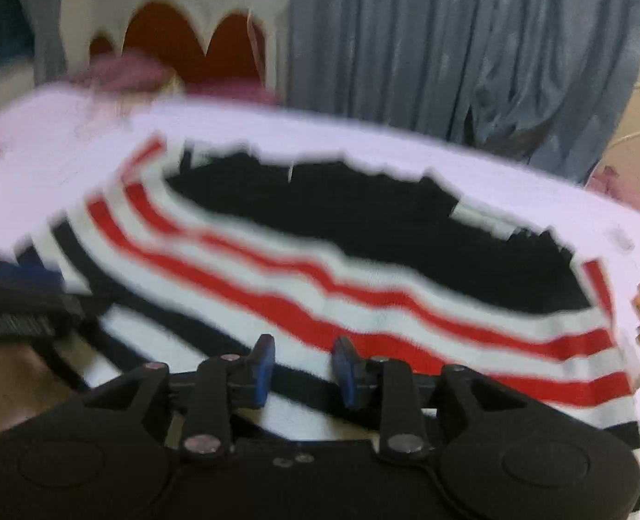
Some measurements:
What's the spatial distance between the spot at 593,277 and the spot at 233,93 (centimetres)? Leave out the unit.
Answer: 158.9
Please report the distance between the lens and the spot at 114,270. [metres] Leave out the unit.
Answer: 0.209
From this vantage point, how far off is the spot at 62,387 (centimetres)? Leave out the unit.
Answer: 14.5
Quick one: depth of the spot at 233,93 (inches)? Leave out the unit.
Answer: 56.9
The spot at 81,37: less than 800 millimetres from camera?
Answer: Nope.
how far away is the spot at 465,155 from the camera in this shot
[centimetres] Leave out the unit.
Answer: 40.1
